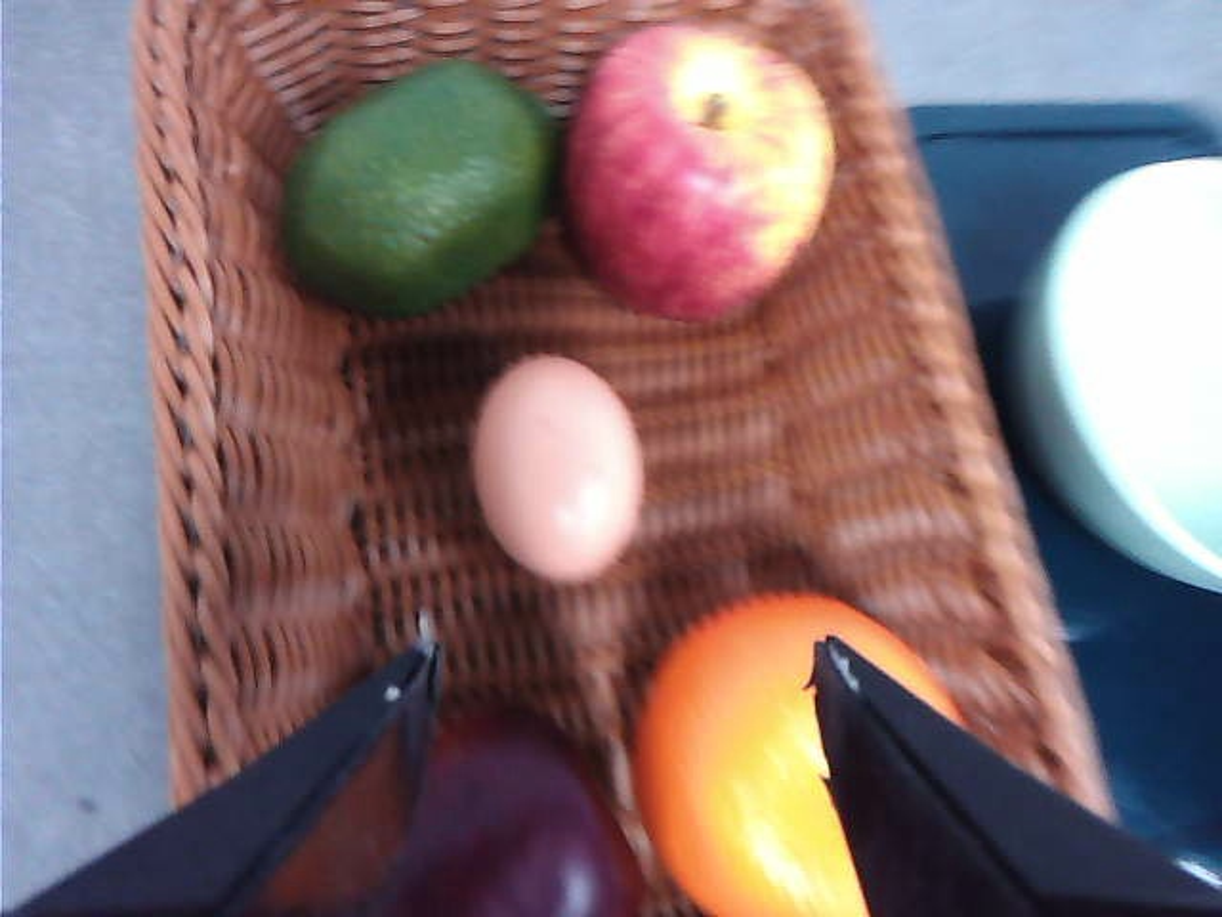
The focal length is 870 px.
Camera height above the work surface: 258 mm
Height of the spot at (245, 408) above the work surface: 54 mm
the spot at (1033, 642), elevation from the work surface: 66 mm
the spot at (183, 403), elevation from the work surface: 65 mm
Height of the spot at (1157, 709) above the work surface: 0 mm
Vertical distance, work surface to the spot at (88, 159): 0 mm
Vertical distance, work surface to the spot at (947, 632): 48 mm
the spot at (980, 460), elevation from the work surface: 64 mm
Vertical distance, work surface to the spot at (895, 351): 54 mm
